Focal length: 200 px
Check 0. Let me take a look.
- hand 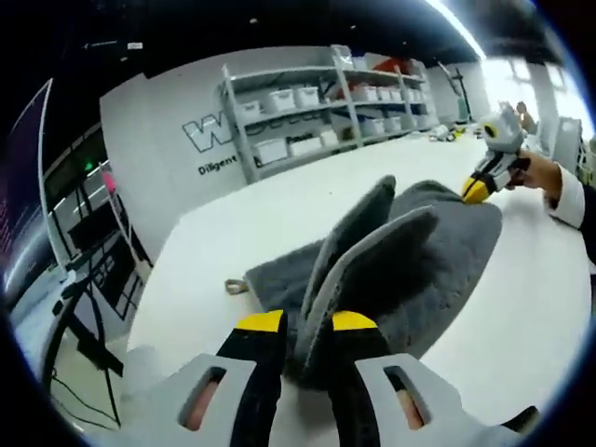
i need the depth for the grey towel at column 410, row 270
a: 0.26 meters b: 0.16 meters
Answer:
b
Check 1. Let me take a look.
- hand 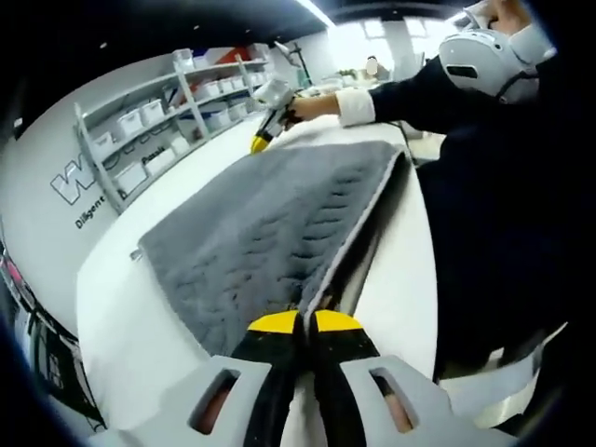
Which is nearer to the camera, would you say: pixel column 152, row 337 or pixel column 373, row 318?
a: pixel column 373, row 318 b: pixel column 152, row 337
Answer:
a
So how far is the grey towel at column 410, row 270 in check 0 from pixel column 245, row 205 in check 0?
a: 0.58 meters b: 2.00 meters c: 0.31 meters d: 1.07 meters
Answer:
a
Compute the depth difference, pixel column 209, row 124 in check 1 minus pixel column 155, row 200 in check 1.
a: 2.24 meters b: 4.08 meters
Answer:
a
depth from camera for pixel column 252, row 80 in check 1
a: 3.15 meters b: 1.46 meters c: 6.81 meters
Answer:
a
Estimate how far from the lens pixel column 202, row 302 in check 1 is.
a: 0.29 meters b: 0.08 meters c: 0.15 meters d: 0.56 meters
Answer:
c
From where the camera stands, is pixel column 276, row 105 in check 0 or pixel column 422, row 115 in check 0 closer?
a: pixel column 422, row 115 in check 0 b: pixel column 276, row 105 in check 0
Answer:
b
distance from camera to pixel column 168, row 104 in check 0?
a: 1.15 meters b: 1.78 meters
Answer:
b
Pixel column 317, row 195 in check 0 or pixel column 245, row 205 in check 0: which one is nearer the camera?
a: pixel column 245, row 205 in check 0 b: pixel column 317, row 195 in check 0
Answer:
b
